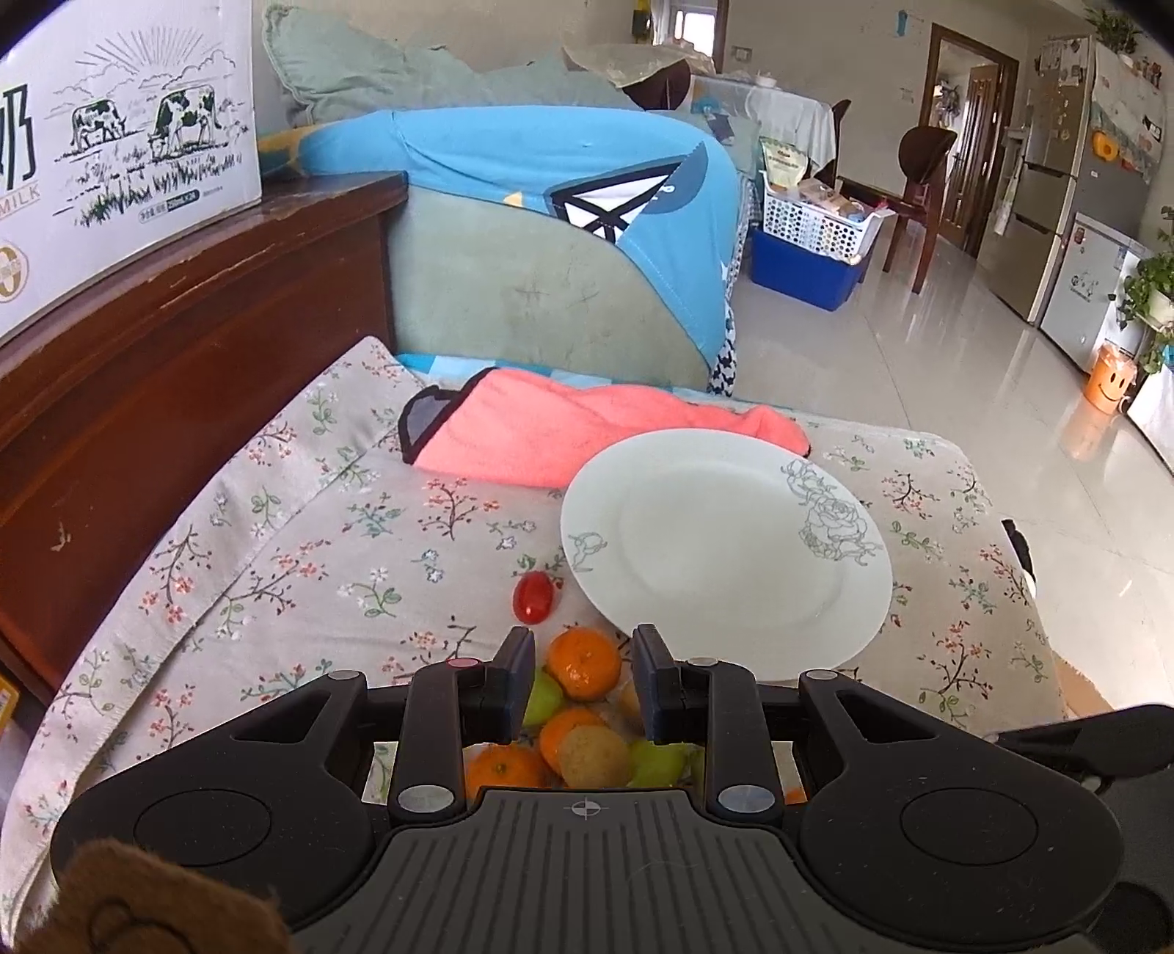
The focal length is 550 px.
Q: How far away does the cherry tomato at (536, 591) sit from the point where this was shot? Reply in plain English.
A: The cherry tomato at (536, 591) sits 272 millimetres from the camera.
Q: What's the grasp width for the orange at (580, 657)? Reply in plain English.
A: Edge to edge, the orange at (580, 657) spans 30 millimetres.
